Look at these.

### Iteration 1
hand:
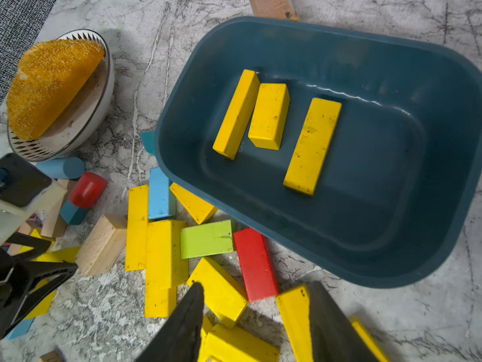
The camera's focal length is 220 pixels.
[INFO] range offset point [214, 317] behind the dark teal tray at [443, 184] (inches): 3
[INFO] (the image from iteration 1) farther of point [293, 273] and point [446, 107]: point [293, 273]

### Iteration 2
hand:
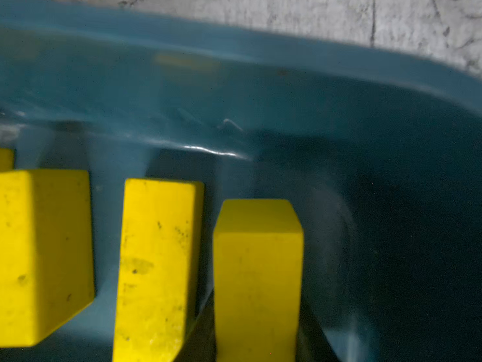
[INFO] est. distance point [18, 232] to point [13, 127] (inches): 2
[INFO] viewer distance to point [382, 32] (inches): 4

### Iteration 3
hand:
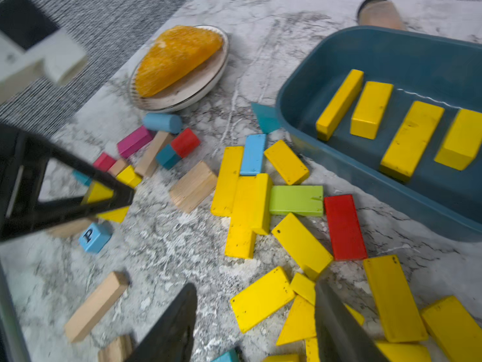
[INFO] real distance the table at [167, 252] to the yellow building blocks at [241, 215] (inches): 4
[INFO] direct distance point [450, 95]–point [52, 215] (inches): 15
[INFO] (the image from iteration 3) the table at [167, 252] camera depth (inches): 12
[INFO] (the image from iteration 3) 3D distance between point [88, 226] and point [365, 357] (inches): 16
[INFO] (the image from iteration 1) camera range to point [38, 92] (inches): 12
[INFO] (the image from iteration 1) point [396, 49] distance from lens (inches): 6
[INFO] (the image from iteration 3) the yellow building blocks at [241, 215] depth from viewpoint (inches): 10
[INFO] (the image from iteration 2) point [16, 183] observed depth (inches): 3
